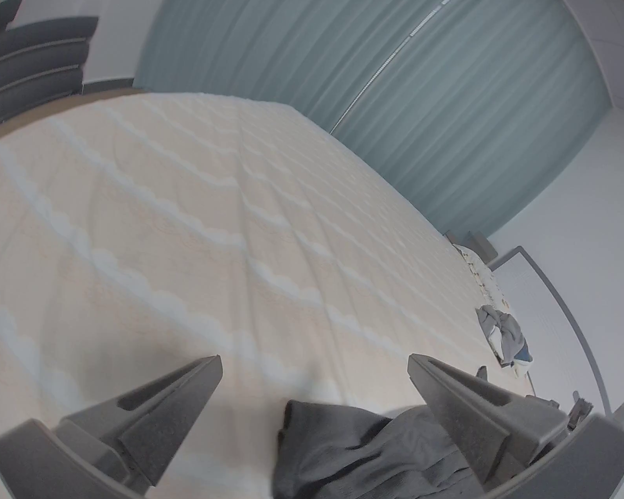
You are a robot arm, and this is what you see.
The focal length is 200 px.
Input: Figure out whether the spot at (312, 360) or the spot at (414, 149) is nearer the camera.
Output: The spot at (312, 360)
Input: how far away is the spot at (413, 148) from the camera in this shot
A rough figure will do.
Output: Around 1.23 metres
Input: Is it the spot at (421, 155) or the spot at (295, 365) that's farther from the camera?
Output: The spot at (421, 155)
